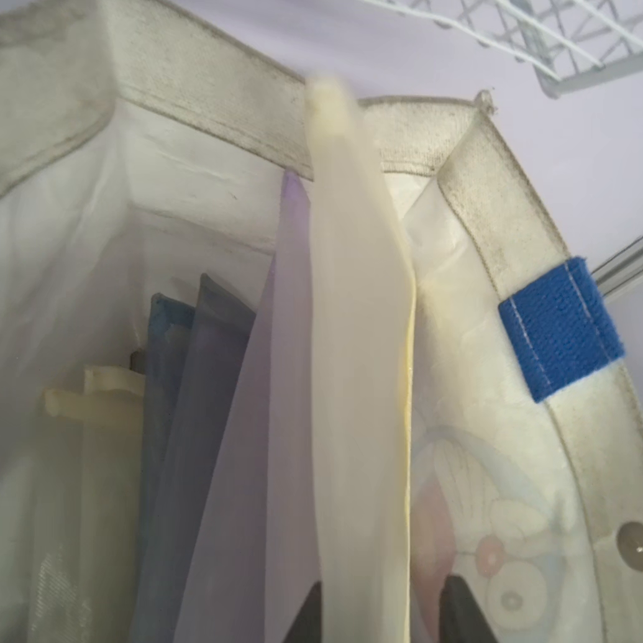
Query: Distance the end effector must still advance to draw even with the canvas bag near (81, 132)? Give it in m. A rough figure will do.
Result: 0.06 meters.
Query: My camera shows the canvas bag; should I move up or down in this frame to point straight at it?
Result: Up.
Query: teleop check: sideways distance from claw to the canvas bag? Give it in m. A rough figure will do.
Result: Left by 0.08 meters.
